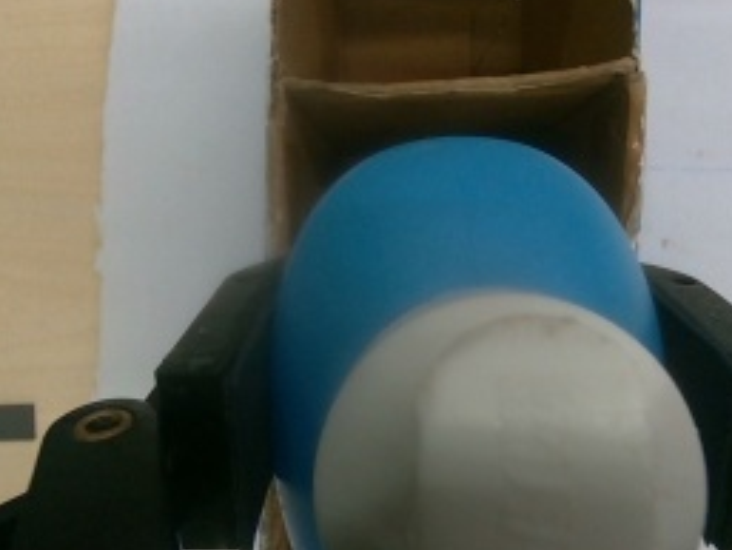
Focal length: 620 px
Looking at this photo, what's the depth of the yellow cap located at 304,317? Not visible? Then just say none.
none
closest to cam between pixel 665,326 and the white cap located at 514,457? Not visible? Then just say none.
The white cap located at 514,457.
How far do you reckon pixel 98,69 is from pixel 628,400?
373mm.
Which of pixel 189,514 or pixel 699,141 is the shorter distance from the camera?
Pixel 189,514.
